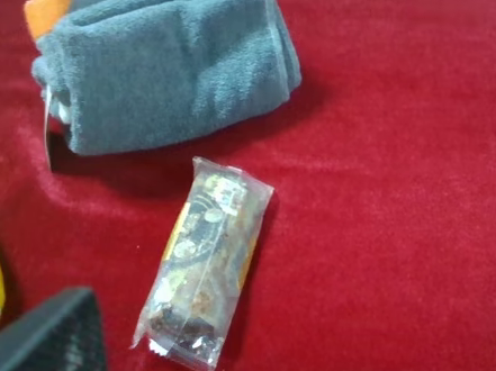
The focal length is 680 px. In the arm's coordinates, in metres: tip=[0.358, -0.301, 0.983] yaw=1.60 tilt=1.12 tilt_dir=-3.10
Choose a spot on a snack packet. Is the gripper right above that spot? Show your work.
Snack packet: pixel (206, 262)
Going straight down, the gripper lands: below the picture
Offset right in the picture ≈ -0.087 m
Offset up in the picture ≈ 0.167 m
Picture right, in the arm's axes = (cos(yaw), sin(yaw)) = (cos(1.60), sin(1.60)) = (-0.029, 1.000)
Picture up, in the arm's axes = (-sin(yaw), cos(yaw)) = (-1.000, -0.029)
Move = offset right × picture right + offset up × picture up = -0.087 × (-0.029, 1.000) + 0.167 × (-1.000, -0.029) = (-0.164, -0.092) m
Target = tip + move = (0.358, -0.301) + (-0.164, -0.092) = (0.194, -0.393) m
Length of the move = √((-0.164)² + (-0.092)²) = 0.188 m
Lined up (within 0.02 m)? 0.188 ≥ 0.02, so no
